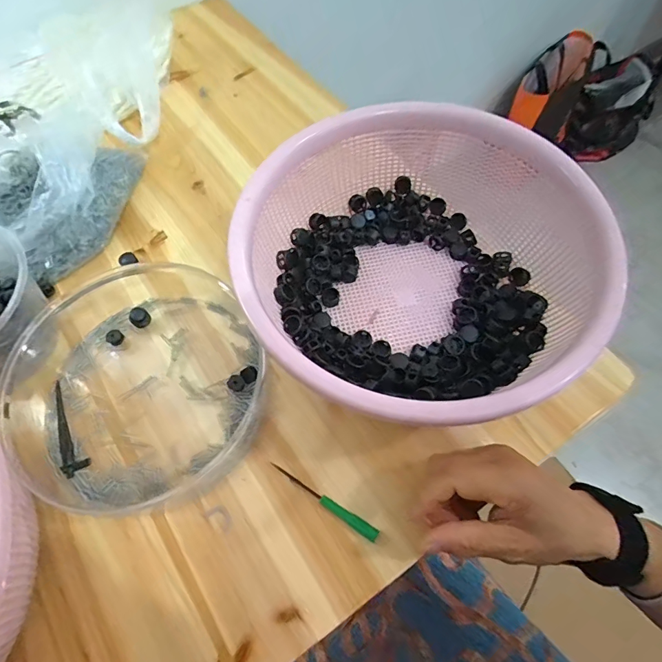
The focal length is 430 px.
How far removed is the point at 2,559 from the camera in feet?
0.77

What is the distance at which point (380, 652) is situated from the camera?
1.738 feet

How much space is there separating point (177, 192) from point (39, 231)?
0.472 ft

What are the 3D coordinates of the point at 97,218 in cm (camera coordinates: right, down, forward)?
(-23.6, -11.4, 43.3)

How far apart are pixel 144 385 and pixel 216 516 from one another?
0.13m

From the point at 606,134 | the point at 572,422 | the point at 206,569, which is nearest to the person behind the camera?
the point at 206,569

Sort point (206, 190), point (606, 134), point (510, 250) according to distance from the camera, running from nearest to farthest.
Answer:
point (510, 250) < point (206, 190) < point (606, 134)

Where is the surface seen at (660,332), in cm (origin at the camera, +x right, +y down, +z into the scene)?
(107.7, 0.3, 139.9)

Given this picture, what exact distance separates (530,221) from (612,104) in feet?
4.75

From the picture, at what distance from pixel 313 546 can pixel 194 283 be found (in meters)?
0.26

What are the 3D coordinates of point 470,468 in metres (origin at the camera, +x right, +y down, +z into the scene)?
(0.089, 0.087, 0.272)

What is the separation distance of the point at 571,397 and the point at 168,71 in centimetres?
61.3

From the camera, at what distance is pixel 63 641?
0.975ft

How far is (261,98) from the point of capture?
544 millimetres

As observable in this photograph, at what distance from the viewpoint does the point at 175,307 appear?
41.1 centimetres

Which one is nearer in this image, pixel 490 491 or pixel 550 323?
pixel 490 491

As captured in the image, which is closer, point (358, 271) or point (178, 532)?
point (178, 532)

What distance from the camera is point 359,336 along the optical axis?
37.6 centimetres

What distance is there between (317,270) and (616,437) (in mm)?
1065

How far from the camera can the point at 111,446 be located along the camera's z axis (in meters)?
0.35

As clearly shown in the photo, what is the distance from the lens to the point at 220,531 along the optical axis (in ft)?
1.06

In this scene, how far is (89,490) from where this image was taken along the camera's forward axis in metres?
0.33

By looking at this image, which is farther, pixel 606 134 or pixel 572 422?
pixel 606 134
